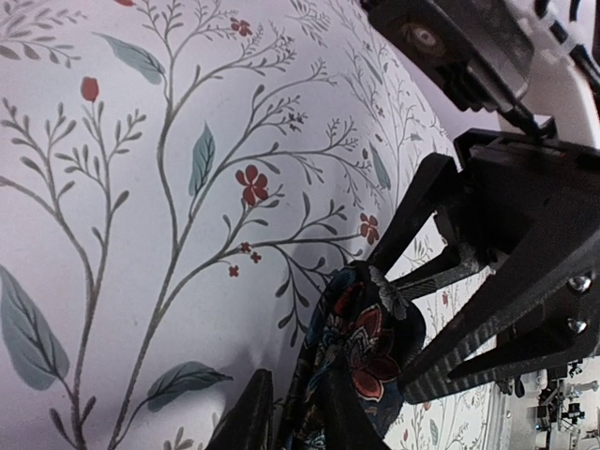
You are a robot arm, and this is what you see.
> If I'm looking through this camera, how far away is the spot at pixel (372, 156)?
196 mm
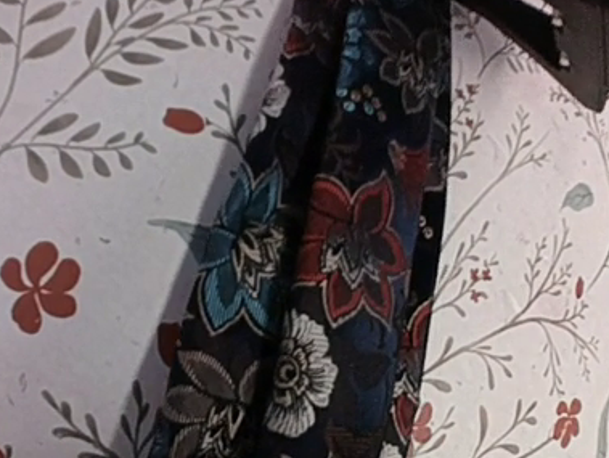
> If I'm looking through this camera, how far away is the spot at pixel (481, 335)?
153 mm
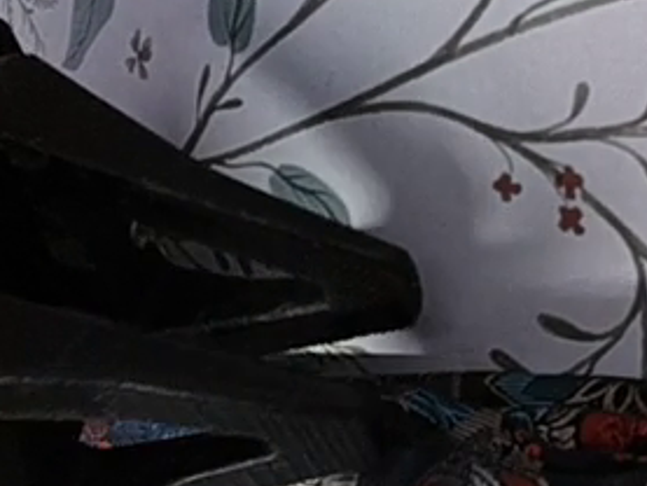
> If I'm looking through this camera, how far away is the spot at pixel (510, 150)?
106 mm
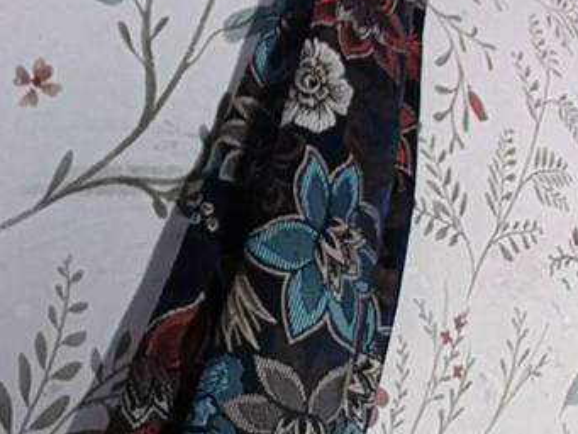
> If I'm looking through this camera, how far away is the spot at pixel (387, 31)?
145 mm
